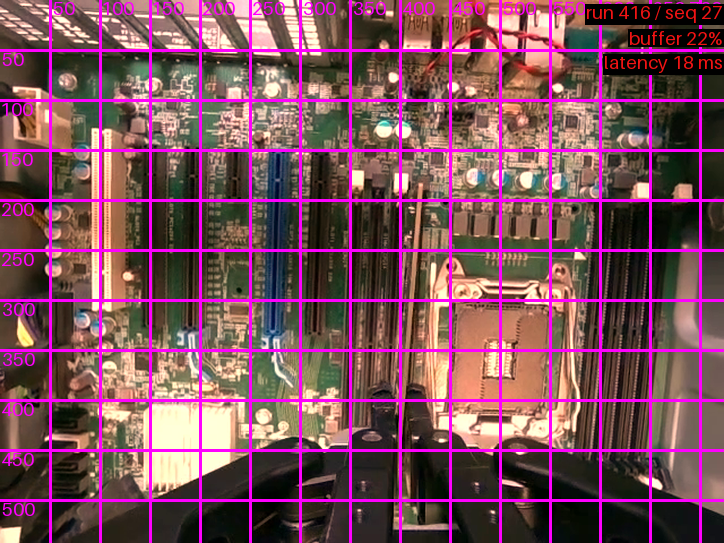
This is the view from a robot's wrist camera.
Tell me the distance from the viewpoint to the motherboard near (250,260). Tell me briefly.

The motherboard near (250,260) sits 226 millimeters from the camera.

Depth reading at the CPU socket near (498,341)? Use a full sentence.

The CPU socket near (498,341) appears at a camera distance of 230 millimeters.

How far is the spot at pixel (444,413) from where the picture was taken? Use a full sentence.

The spot at pixel (444,413) is at a depth of 230 millimeters.

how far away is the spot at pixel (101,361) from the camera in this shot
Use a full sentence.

Along the camera's viewing axis, the spot at pixel (101,361) is 229 millimeters out.

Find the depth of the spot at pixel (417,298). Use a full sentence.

In camera coordinates, the spot at pixel (417,298) has a depth of 223 millimeters.

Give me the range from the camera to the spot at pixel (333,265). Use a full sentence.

The scene depth at the spot at pixel (333,265) is 226 millimeters.

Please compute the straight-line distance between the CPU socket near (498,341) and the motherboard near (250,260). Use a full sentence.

The estimated distance from the motherboard near (250,260) to the CPU socket near (498,341) is 133 millimeters.

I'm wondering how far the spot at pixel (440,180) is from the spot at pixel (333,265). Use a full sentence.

Taking depth into account, the spot at pixel (333,265) and the spot at pixel (440,180) are 69 millimeters apart.

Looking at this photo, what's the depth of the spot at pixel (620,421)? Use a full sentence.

The distance between the camera and the spot at pixel (620,421) comes out to 232 millimeters.

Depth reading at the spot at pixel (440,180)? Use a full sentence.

The image puts the spot at pixel (440,180) at a depth of 224 millimeters.

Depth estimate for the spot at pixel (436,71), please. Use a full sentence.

Measured from the camera, the spot at pixel (436,71) is 219 millimeters away.

